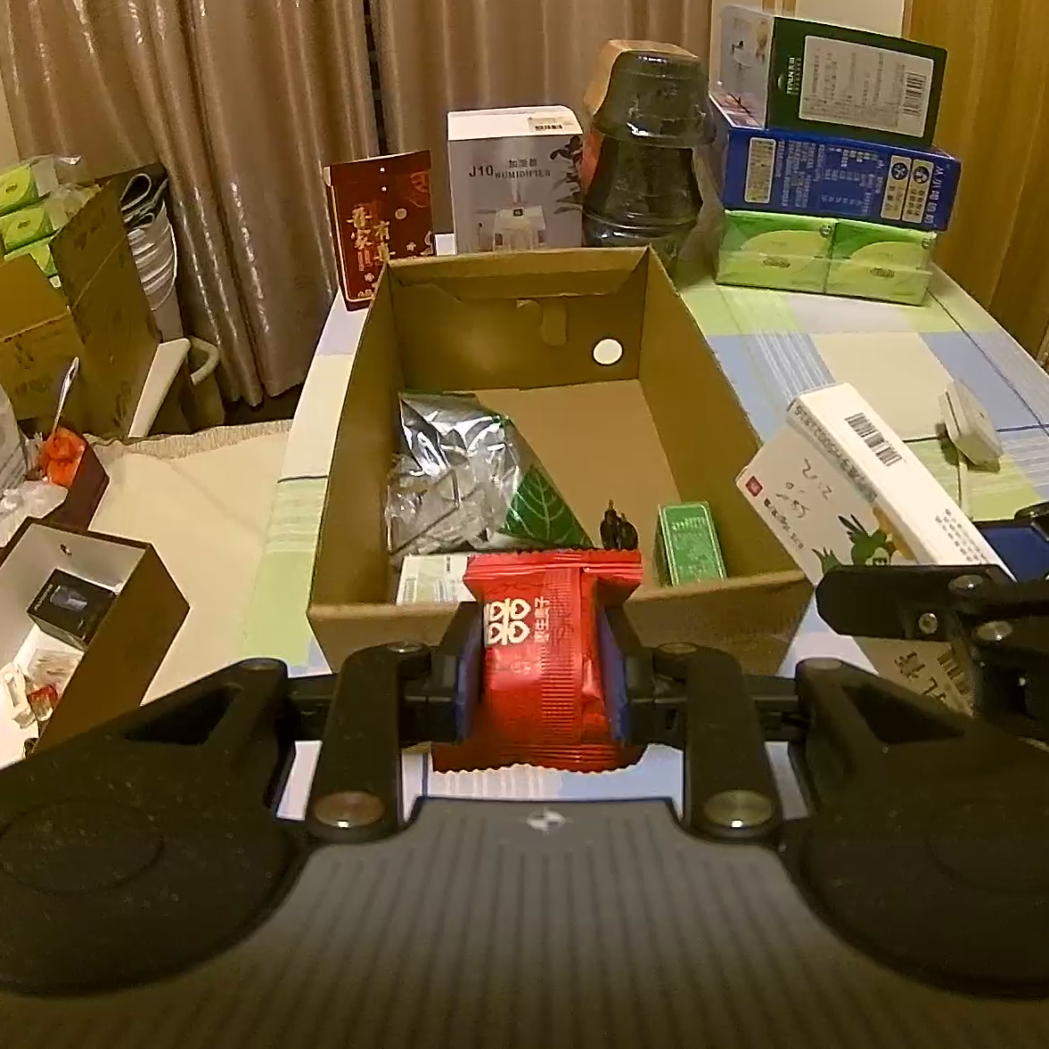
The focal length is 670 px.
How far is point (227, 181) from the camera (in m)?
1.427
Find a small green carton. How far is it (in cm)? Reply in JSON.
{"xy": [689, 552], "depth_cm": 36.0}
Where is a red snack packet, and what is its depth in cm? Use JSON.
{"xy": [540, 700], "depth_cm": 12.9}
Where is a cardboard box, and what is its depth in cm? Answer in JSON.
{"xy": [644, 431], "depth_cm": 53.5}
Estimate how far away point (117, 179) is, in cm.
124.8
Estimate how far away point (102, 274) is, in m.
1.022
